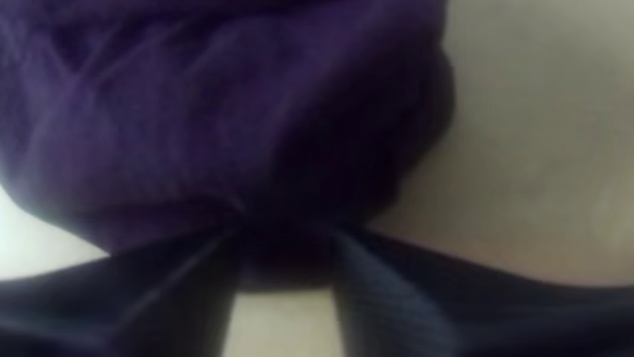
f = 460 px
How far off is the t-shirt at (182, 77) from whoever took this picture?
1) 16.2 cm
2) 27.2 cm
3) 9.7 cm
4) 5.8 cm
3) 9.7 cm
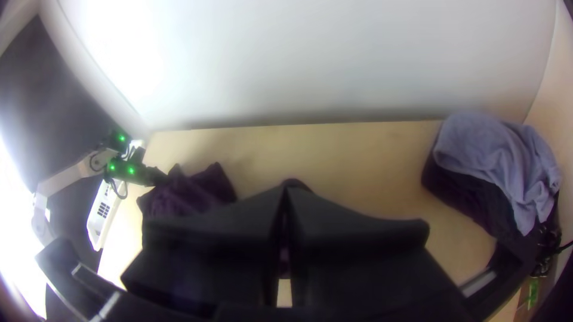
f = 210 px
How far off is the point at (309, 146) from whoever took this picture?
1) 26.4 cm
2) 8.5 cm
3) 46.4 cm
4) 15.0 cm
3) 46.4 cm
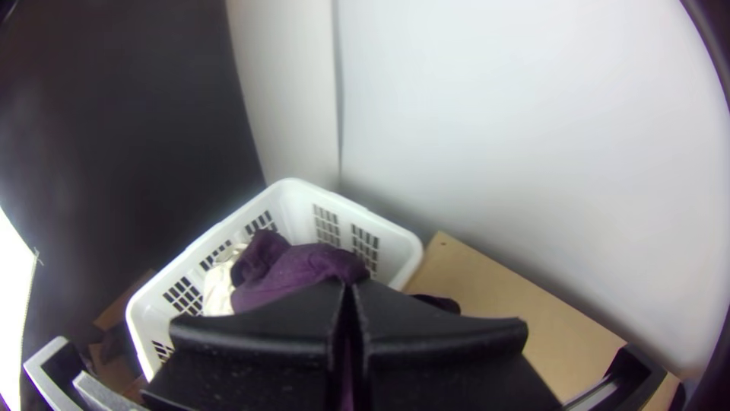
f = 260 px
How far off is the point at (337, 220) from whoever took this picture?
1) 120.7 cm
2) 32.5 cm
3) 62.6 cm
3) 62.6 cm
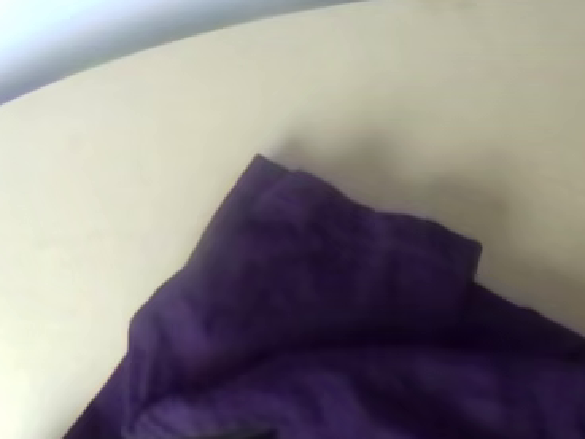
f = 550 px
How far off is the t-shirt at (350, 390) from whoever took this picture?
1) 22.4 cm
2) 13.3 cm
1) 22.4 cm
